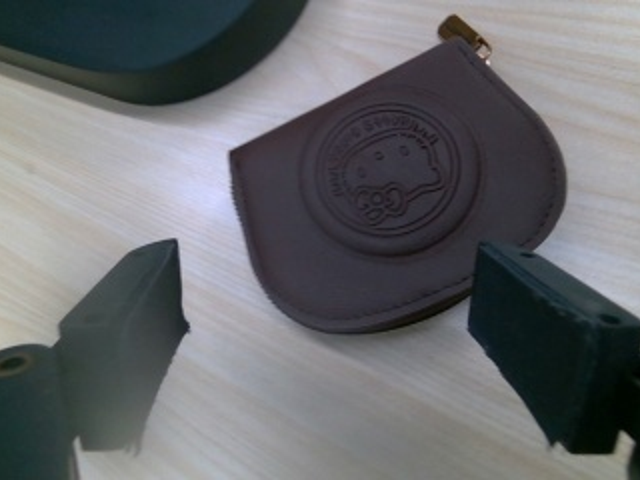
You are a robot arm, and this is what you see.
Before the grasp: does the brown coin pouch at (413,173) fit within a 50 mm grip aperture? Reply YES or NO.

NO

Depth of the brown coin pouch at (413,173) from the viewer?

The depth is 14.4 cm.

